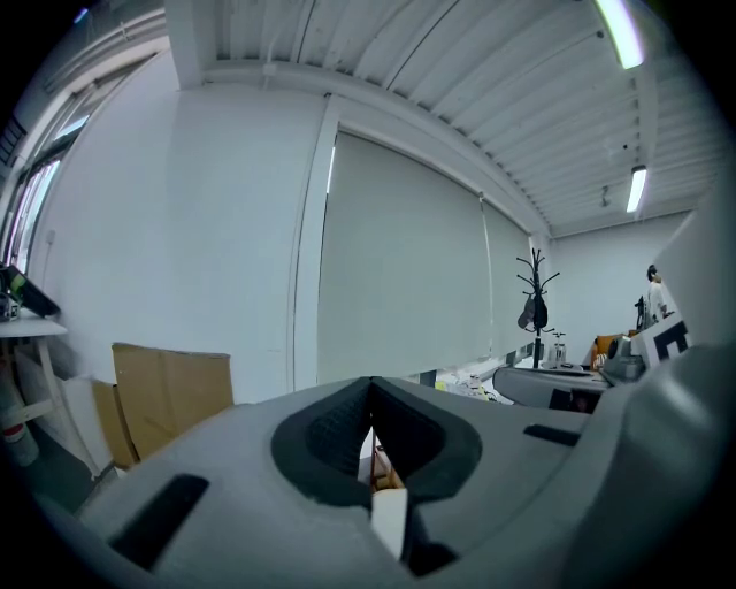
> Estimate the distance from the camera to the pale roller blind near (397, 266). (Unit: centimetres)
about 117 centimetres
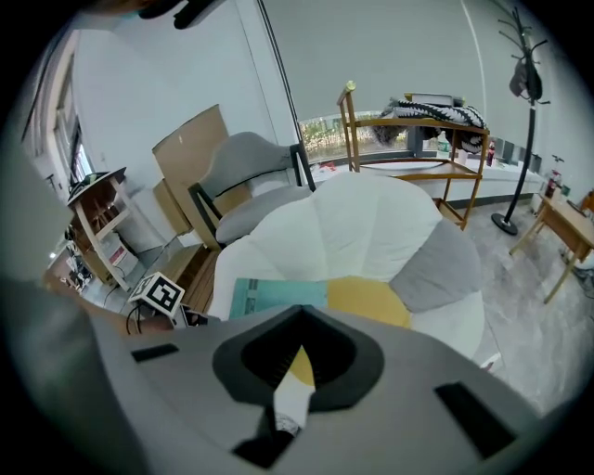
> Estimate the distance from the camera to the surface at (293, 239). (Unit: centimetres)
about 47 centimetres
